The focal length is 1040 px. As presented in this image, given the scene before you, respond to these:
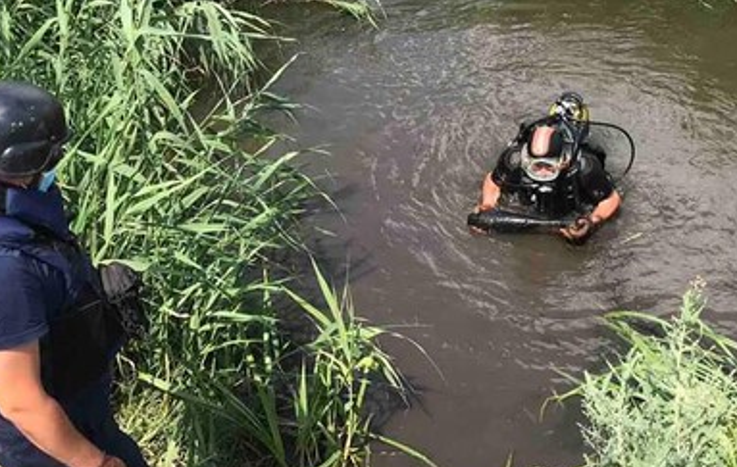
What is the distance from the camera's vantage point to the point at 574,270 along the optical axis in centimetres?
527

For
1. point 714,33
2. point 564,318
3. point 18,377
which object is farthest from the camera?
point 714,33

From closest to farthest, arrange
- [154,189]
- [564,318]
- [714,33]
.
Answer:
[154,189] → [564,318] → [714,33]

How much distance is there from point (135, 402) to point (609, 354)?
82.1 inches

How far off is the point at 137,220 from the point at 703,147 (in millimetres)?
3855

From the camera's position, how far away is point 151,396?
3.79 m

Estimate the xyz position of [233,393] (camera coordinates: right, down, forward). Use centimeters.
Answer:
(-50, 60, 388)

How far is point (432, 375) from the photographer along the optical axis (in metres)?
4.42

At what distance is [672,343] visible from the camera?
2.87m

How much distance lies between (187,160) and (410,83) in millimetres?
3265

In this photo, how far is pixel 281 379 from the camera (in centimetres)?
404

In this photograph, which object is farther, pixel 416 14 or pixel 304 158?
pixel 416 14

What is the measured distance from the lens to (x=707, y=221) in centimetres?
551

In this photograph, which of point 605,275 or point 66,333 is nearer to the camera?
point 66,333

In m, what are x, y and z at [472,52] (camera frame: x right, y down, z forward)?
(0.75, -1.30, 7.44)

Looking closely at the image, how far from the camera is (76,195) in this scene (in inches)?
146

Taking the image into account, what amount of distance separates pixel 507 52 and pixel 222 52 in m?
3.09

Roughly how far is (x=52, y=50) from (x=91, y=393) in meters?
2.05

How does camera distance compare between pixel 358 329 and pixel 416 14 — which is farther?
pixel 416 14

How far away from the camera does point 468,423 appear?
164 inches

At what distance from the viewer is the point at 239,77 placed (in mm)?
6031

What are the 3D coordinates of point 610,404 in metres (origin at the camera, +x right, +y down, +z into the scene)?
(0.64, 0.45, 2.69)

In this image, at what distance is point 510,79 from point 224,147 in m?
3.45
